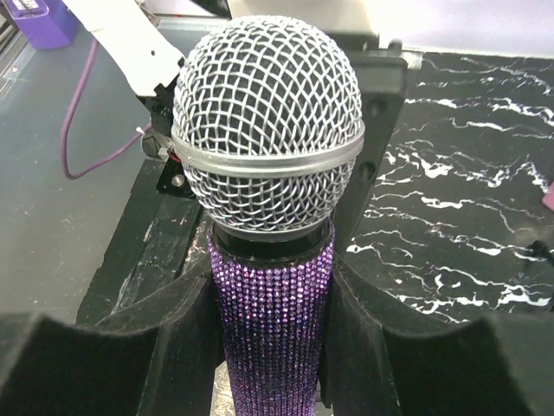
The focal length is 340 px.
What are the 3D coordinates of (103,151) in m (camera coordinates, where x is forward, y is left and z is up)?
(0.586, 0.302, 0.105)

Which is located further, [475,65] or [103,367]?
[475,65]

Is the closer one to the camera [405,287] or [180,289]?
[180,289]

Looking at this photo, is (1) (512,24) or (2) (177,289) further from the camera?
(1) (512,24)

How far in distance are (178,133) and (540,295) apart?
1.559 feet

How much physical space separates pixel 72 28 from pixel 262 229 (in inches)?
34.58

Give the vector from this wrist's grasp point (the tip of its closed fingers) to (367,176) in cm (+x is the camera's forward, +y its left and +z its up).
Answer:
(0.8, -4.3, 3.6)

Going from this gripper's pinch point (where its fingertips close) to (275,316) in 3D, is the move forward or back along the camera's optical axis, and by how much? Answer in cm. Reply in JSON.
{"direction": "back", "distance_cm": 4.5}

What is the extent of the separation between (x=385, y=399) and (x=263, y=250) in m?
0.045

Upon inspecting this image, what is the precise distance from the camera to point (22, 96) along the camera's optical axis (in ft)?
2.225

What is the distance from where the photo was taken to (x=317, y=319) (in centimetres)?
11.4

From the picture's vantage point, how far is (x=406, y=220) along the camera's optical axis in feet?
1.499

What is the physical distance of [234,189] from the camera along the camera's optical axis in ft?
0.254

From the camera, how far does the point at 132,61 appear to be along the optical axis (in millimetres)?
390

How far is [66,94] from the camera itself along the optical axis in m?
0.662

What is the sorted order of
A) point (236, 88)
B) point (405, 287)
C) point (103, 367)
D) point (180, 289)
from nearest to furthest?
point (103, 367), point (236, 88), point (180, 289), point (405, 287)

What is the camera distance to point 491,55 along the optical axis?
556 millimetres

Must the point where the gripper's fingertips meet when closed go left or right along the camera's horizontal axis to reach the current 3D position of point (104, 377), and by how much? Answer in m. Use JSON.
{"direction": "left", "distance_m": 0.024}

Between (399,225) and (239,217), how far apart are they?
0.411 meters

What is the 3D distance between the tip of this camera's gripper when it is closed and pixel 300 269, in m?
0.054

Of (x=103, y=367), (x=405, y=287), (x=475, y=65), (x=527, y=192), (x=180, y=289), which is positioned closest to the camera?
(x=103, y=367)

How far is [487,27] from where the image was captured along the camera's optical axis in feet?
1.867

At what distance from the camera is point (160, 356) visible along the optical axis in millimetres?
64

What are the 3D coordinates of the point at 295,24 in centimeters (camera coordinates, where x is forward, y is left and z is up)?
(7.7, -0.4, 4.3)

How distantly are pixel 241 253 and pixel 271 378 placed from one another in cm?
5.7

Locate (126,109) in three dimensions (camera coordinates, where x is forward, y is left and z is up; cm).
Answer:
(62.1, 27.7, 18.7)
